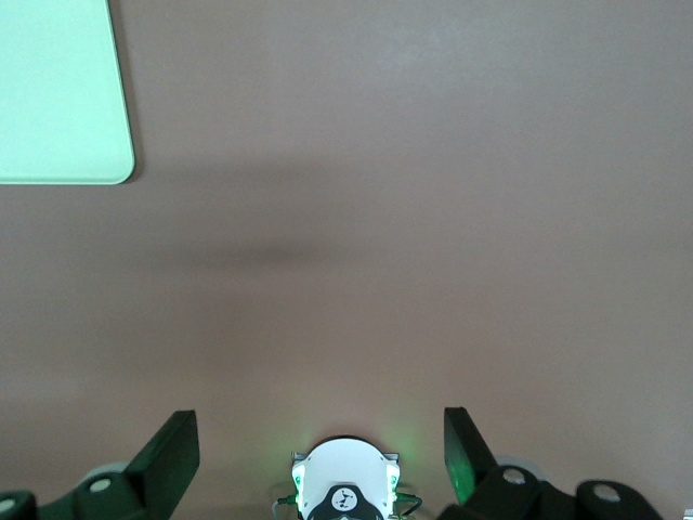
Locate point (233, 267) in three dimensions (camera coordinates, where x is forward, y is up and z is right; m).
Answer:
(0.602, -0.008, -0.166)

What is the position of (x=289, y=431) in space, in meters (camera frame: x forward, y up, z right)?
(0.709, -0.289, -0.101)

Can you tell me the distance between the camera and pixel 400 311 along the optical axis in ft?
2.05

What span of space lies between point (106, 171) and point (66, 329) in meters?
0.27

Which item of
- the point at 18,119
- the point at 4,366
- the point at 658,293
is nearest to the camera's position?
the point at 18,119

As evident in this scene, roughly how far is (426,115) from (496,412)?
1.598 ft

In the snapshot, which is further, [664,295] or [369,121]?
[664,295]

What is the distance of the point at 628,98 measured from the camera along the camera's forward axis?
0.52m

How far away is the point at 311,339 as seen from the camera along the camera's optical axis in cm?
64.4

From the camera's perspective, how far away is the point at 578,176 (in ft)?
1.81

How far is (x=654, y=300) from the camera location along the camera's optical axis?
61.6 cm

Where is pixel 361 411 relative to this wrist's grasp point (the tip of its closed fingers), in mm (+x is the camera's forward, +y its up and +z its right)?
(528, -187, 30)

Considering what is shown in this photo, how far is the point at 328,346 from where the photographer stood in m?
0.65

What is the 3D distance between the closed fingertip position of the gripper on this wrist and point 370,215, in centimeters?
42.9

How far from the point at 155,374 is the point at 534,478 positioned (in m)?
0.68

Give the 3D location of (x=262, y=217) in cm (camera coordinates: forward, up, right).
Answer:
(57.5, 6.1, -11.9)

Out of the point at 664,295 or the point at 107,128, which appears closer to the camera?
the point at 107,128

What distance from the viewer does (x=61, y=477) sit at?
2.459 ft

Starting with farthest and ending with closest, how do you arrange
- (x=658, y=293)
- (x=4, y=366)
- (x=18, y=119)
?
1. (x=4, y=366)
2. (x=658, y=293)
3. (x=18, y=119)

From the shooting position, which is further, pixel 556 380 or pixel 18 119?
pixel 556 380

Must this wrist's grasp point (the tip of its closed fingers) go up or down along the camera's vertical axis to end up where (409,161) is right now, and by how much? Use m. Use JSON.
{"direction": "up", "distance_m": 0.190}

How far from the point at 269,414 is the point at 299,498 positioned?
14.7cm

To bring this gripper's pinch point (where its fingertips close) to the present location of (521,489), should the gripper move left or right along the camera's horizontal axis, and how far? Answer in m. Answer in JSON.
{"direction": "right", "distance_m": 0.051}

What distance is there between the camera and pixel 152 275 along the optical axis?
0.61 meters

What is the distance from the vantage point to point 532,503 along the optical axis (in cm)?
9.4

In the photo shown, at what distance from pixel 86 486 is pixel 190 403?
2.119 ft

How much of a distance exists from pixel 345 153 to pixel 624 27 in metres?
0.36
